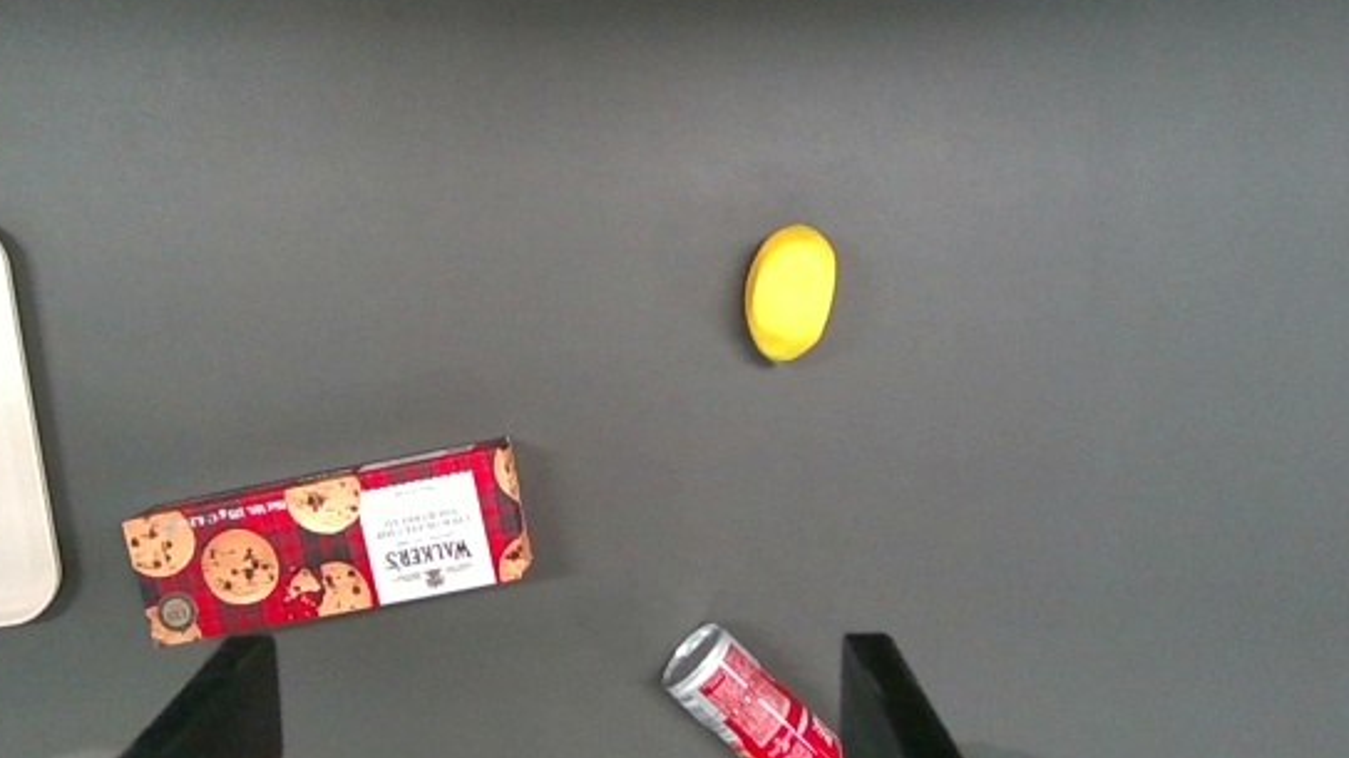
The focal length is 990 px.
How wide is the cookie box at pixel [336, 543], so I know how far to open the claw? (in centimeters) -> 8.2 centimetres.
camera to the cookie box at pixel [336, 543] distance pls
(in centimeters) -> 56.7 centimetres.
